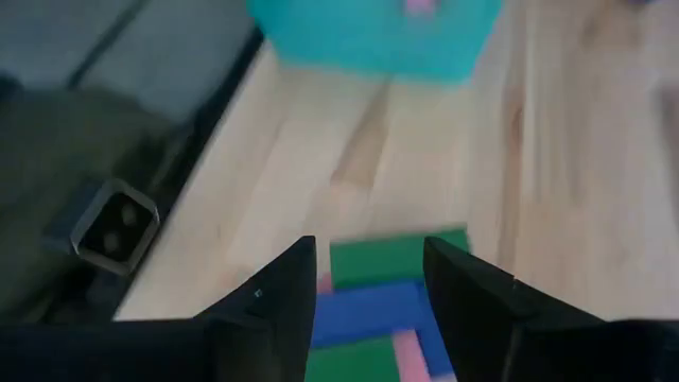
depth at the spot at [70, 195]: 188 mm
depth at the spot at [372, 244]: 185 mm
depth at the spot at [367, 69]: 282 mm
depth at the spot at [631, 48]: 274 mm
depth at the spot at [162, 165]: 244 mm
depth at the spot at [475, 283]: 74 mm
